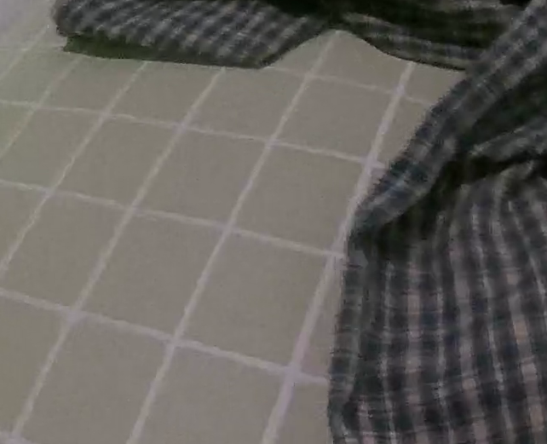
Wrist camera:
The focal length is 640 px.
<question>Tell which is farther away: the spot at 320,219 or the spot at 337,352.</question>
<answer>the spot at 320,219</answer>
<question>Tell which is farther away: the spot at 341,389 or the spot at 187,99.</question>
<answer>the spot at 187,99</answer>
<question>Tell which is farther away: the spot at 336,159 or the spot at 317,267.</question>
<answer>the spot at 336,159</answer>
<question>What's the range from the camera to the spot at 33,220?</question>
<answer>around 0.242 m</answer>
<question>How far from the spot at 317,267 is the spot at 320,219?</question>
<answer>around 0.022 m</answer>
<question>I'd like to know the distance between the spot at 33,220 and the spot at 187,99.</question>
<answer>around 0.088 m</answer>
